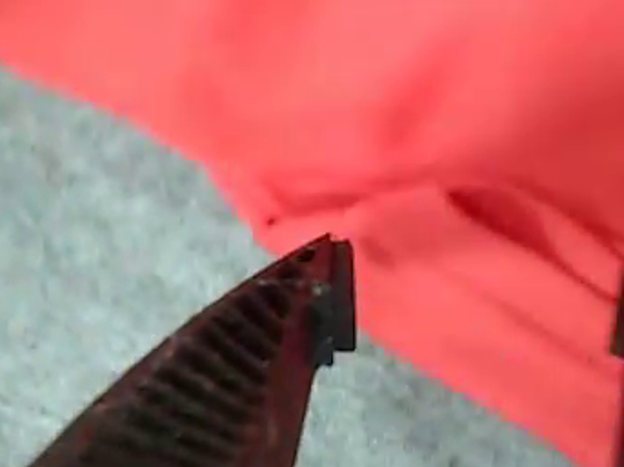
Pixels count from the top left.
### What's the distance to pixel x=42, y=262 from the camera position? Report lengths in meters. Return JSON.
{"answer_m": 0.177}

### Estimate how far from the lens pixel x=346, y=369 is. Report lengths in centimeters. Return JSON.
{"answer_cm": 18.7}

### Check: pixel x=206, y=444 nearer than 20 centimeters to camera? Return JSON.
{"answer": true}

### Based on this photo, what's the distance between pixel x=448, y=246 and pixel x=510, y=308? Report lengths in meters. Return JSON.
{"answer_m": 0.020}

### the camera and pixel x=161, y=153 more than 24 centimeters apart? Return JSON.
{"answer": false}

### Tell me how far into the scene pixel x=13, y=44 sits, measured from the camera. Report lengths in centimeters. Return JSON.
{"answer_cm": 14.5}

